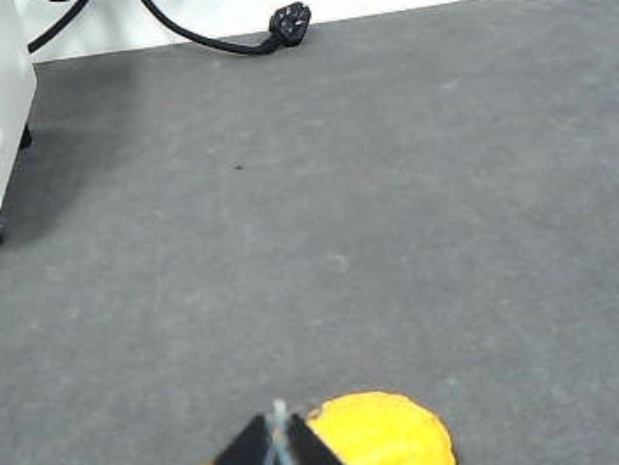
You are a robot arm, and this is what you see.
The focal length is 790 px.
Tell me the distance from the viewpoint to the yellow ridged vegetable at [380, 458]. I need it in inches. 9.6 inches
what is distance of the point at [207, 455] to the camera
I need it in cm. 29.0 centimeters
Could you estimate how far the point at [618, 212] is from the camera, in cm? 42.5 centimeters
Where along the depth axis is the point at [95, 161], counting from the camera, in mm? 527 millimeters
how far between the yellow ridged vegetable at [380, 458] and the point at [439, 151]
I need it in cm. 29.6 centimeters
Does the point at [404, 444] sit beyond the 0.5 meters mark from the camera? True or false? false
